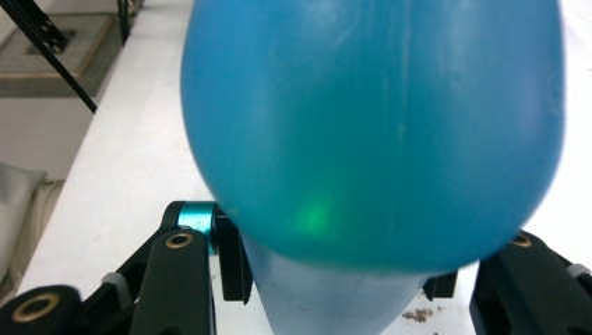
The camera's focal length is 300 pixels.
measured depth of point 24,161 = 97 cm
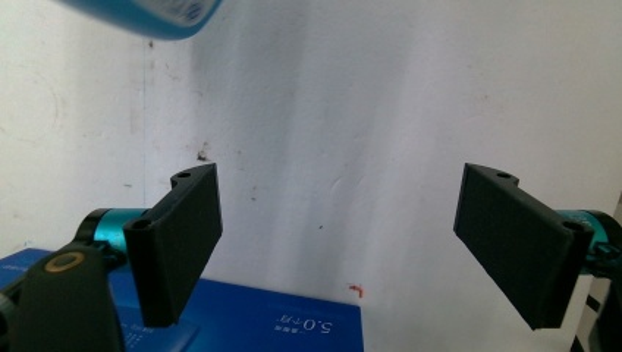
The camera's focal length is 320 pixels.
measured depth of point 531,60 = 18 cm
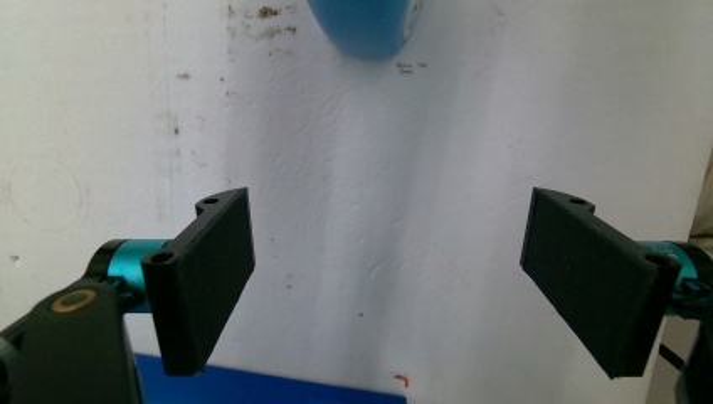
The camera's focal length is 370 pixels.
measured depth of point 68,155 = 23 cm
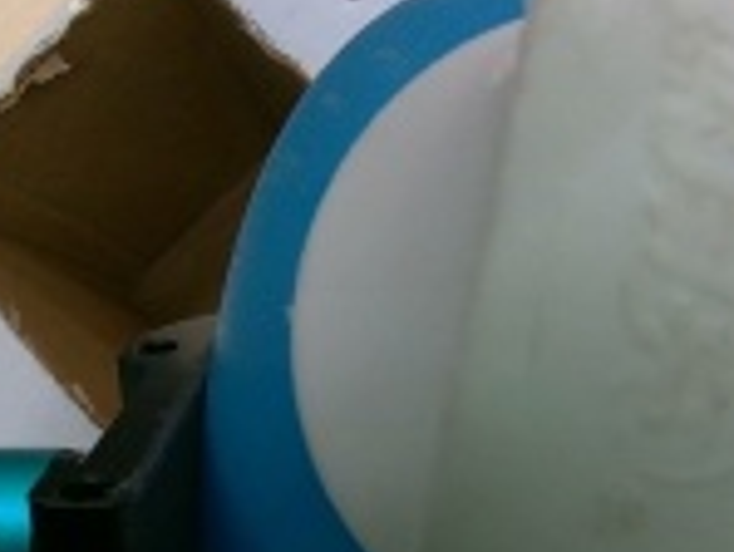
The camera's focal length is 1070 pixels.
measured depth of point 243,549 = 8 cm
